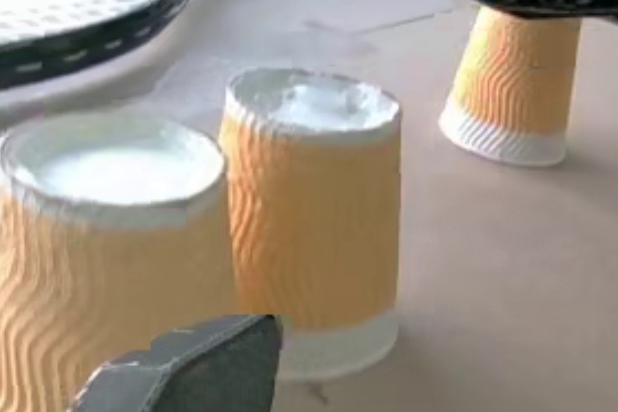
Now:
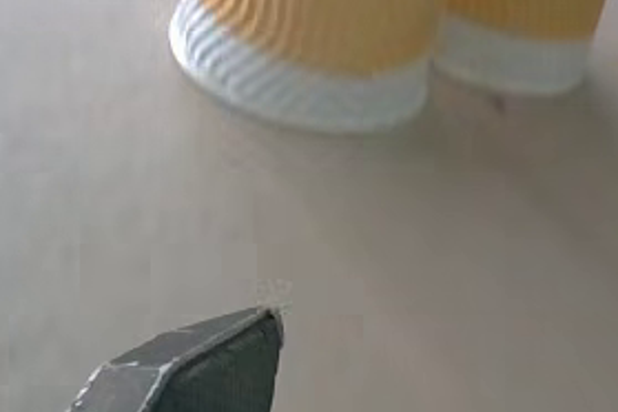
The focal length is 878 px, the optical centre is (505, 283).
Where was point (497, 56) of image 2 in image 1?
[306, 352]
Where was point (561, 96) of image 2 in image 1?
[378, 363]
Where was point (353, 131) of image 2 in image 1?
out of view
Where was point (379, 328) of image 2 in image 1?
out of view
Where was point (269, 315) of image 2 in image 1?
on the gripper
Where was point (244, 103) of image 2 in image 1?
out of view
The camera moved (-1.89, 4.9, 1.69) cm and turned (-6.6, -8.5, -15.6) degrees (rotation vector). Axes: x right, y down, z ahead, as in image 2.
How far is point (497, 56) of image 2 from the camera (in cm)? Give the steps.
In image 1: (306, 352)
Lens distortion: small
Corrected for the turn = (306, 352) rotated by (6.6, 8.5, 15.6) degrees = (441, 214)
Shift in y = 214 - 56 = 158 px
Pixels from centre = 214 - 283 = -69 px
Depth = (focal length · move down - pixels from centre · move ahead) / shift = (878 · 4.9 - (-69) · 1.69) / 158 = (4302.2 - (-116.61)) / 158 = 4418.81 / 158 = 28.0 cm
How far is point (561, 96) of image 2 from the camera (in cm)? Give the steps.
In image 1: (378, 363)
Lens distortion: small
Corrected for the turn = (378, 363) rotated by (6.6, 8.5, 15.6) degrees = (505, 243)
Shift in y = 243 - 96 = 147 px
Pixels from centre = 243 - 283 = -40 px
Depth = (focal length · move down - pixels from centre · move ahead) / shift = (878 · 4.9 - (-40) · 1.69) / 147 = (4302.2 - (-67.6)) / 147 = 4369.8 / 147 = 29.7 cm
